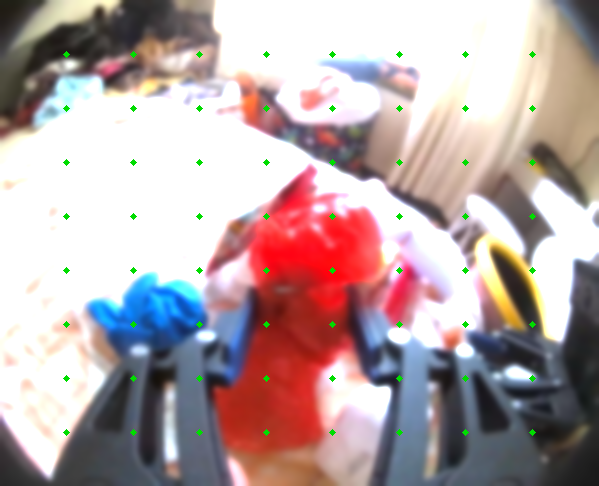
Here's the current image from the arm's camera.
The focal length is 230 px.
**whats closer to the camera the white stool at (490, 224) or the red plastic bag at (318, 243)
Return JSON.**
{"answer": "red plastic bag"}

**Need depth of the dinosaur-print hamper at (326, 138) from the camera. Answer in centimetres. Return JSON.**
{"answer_cm": 101.4}

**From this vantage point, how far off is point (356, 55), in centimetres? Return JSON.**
{"answer_cm": 104.9}

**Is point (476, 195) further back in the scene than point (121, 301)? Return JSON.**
{"answer": true}

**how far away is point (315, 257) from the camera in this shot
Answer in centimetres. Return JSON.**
{"answer_cm": 9.8}

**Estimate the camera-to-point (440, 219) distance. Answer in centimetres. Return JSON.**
{"answer_cm": 134.4}

